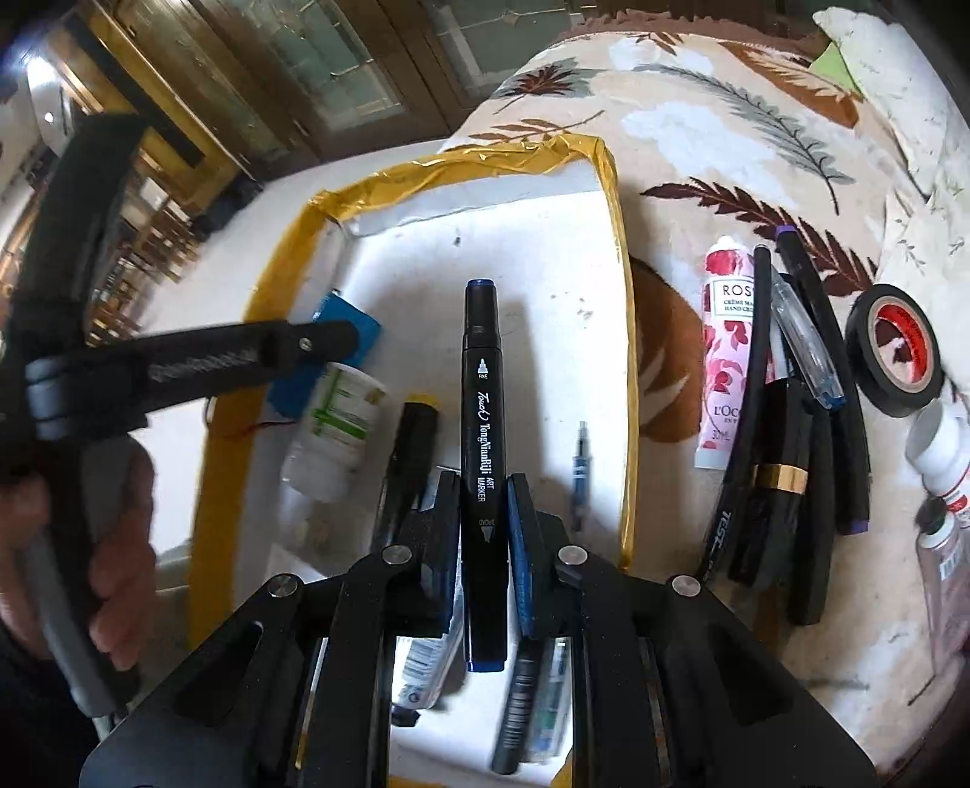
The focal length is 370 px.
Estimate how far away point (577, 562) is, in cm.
7.4
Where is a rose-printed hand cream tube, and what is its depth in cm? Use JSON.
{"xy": [728, 340], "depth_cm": 12.1}
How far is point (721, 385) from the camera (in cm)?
12.0
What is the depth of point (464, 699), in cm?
10.9
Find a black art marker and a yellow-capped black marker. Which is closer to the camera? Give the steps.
Black art marker: pixel (484, 425), depth ≈ 12.1 cm
Yellow-capped black marker: pixel (413, 449), depth ≈ 14.6 cm
Comparison: 12.1 < 14.6
Answer: black art marker
